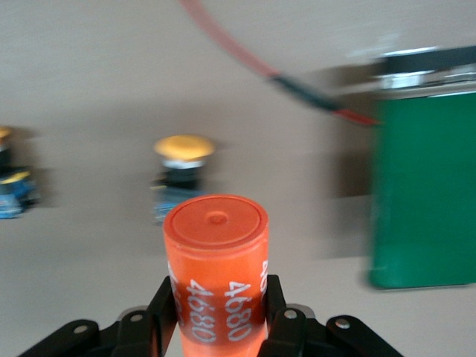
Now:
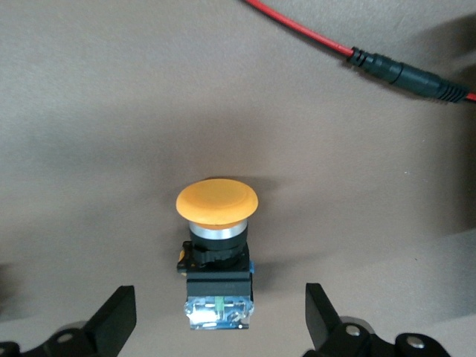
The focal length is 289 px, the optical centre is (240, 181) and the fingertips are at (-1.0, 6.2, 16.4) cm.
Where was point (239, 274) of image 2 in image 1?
[192, 192]
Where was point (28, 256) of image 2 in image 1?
[65, 166]
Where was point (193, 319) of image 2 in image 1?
[157, 215]
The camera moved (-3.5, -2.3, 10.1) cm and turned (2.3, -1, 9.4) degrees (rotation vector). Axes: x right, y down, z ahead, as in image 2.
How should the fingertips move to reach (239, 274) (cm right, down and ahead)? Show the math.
Same point in image 1: (192, 192)
Lens distortion: small
With the camera's turn undone = (192, 192) rotated by (-2.3, 1, -9.4) degrees = (200, 211)
Disparity in y = 211 - 274 = -63 px
Pixels from centre = 211 - 181 = 30 px
Depth = (focal length * move down - pixels from centre * move ahead) / disparity = (289 * (-2.3) - 30 * 10.1) / (-63) = (-664.7 - 303) / (-63) = -967.7 / (-63) = 15.4 cm
Right of the camera = (x - centre x) * depth / focal length = (239 - 240) * 15.4 / 289 = -0.1 cm
Down from the camera = (y - centre y) * depth / focal length = (274 - 181) * 15.4 / 289 = 5.0 cm
Offset = (right, down, depth) - fingertips = (-0.1, 5.0, 15.4) - (-1.0, 6.2, 16.4) = (0.9, -1.2, -1.0) cm
If I closed now, would that point be between the fingertips? maybe
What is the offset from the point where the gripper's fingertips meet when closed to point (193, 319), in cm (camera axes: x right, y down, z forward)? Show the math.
Same point in image 1: (157, 215)
Lens distortion: small
With the camera's turn undone = (157, 215) rotated by (-2.3, 1, -9.4) degrees = (170, 239)
Disparity in y = 239 - 319 = -80 px
Pixels from centre = 239 - 181 = 58 px
Depth = (focal length * move down - pixels from centre * move ahead) / disparity = (289 * (-2.3) - 58 * 10.1) / (-80) = (-664.7 - 585.8) / (-80) = -1250.5 / (-80) = 15.6 cm
Right of the camera = (x - centre x) * depth / focal length = (193 - 240) * 15.6 / 289 = -2.5 cm
Down from the camera = (y - centre y) * depth / focal length = (319 - 181) * 15.6 / 289 = 7.4 cm
Offset = (right, down, depth) - fingertips = (-2.5, 7.4, 15.6) - (-1.0, 6.2, 16.4) = (-1.5, 1.2, -0.8) cm
If I closed now, would that point be between the fingertips? maybe
